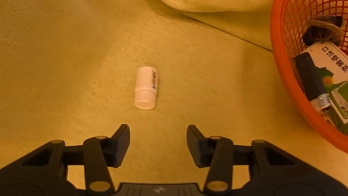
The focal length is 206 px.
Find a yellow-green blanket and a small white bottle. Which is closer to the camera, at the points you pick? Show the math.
Yellow-green blanket: at (56, 16), depth ≈ 16.4 cm
Small white bottle: at (147, 88), depth ≈ 23.4 cm
Depths: 16.4 < 23.4
Closer: yellow-green blanket
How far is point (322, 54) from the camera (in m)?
0.179
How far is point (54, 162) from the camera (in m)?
0.073
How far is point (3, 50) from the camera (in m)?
0.118
